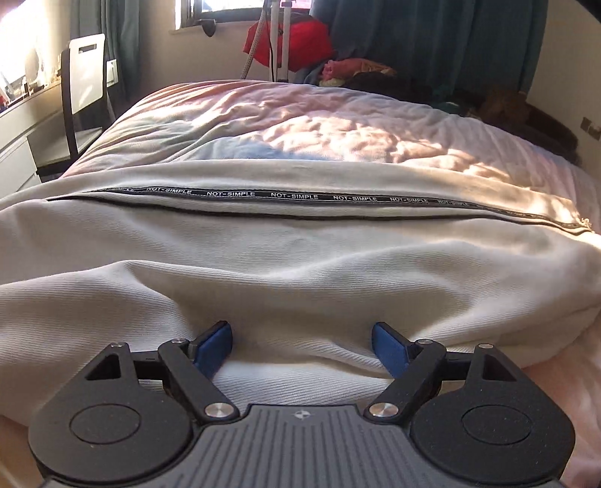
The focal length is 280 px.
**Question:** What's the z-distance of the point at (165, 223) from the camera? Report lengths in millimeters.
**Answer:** Its depth is about 196 millimeters.

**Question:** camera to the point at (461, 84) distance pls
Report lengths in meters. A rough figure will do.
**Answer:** 1.33 meters from the camera.

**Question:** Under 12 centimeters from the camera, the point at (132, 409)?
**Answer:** yes

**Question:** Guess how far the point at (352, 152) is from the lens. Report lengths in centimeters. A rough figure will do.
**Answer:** The camera is 36 centimeters from the point at (352, 152).

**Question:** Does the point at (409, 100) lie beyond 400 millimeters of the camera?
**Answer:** yes

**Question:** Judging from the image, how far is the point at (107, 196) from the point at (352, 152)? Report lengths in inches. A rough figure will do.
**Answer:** Approximately 12 inches.

